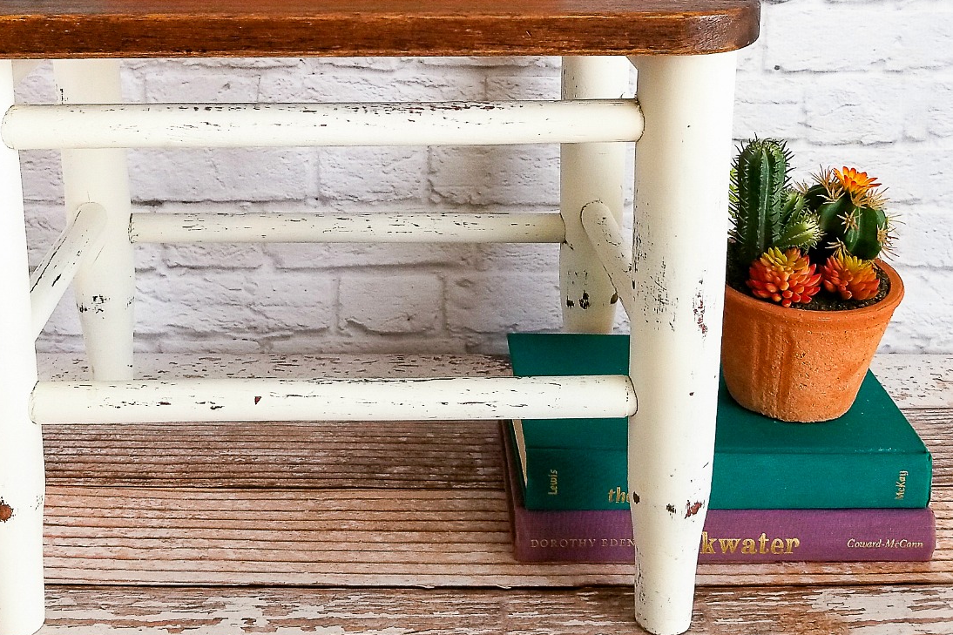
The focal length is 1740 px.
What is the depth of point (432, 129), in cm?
76.8
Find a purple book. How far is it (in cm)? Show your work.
Position in the image: (722, 532)
Endpoints: (513, 525), (931, 538)
Size in pixels = sqrt((931 - 513)^2 + (538 - 525)^2) = 418 px
Actual size: about 21.6 cm
Distance = focal length * actual size / size in pixels = 1740 * 21.6 / 418 = 89.9 cm
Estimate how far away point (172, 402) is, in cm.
80.7
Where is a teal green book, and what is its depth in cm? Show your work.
Position in the image: (740, 445)
Endpoints: (514, 422), (929, 471)
Size in pixels = sqrt((929 - 514)^2 + (471 - 422)^2) = 418 px
Actual size: about 21.4 cm
Distance = focal length * actual size / size in pixels = 1740 * 21.4 / 418 = 89.1 cm
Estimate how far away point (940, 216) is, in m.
1.124
